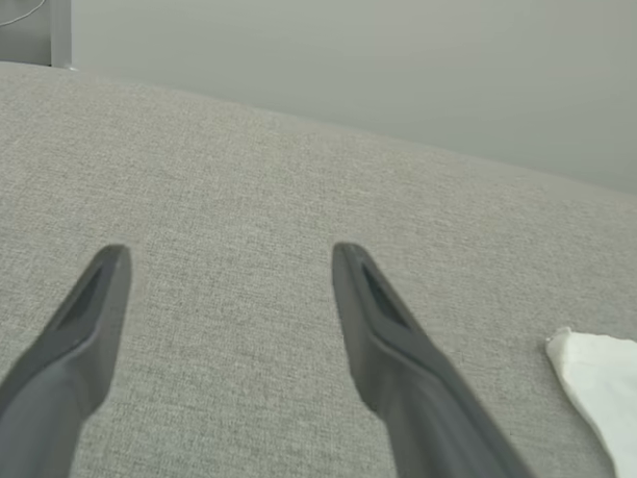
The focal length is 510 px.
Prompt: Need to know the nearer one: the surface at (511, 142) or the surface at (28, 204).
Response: The surface at (28, 204)

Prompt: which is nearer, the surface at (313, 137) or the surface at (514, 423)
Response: The surface at (514, 423)

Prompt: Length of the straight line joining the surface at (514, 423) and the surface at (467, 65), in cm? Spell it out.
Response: Fifty-one centimetres

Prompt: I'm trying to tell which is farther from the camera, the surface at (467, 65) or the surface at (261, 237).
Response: The surface at (467, 65)

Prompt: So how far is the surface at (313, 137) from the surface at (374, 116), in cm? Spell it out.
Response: Thirty-one centimetres

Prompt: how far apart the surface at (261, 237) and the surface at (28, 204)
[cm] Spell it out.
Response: Thirteen centimetres

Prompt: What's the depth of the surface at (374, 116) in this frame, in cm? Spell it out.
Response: Sixty-eight centimetres

